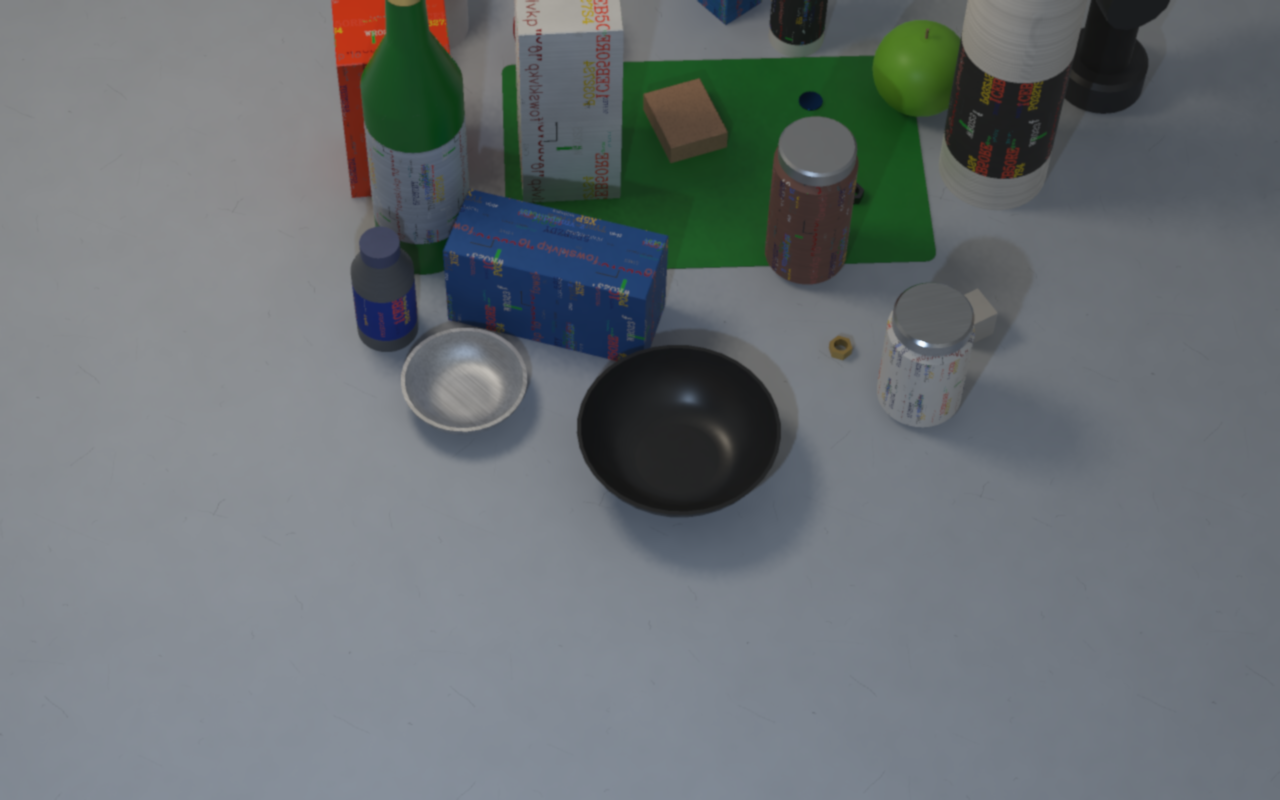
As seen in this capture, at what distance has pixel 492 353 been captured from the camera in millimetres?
1992

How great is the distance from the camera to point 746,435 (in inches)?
76.79

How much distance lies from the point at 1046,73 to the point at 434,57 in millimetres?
466

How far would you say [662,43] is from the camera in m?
2.192

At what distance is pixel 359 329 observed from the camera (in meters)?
2.001

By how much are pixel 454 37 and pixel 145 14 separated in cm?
26.6

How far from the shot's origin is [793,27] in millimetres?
2156

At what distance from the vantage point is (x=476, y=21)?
2.202m

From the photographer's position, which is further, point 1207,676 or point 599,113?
point 599,113

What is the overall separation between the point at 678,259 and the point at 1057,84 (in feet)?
1.071

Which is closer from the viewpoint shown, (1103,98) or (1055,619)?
(1055,619)

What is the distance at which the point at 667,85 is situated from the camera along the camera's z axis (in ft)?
7.100

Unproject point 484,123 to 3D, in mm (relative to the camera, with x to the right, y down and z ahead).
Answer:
(-128, -228, 2139)

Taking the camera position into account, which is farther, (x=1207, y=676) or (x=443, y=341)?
(x=443, y=341)

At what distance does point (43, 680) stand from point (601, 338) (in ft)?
1.600

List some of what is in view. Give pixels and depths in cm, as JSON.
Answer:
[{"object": "bottle", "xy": [384, 292], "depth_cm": 194.4}, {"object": "coin", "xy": [810, 101], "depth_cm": 215.5}]

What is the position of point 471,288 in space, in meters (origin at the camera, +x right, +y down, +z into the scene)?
(-0.129, -0.085, 1.980)

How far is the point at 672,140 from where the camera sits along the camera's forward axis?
2.104 meters
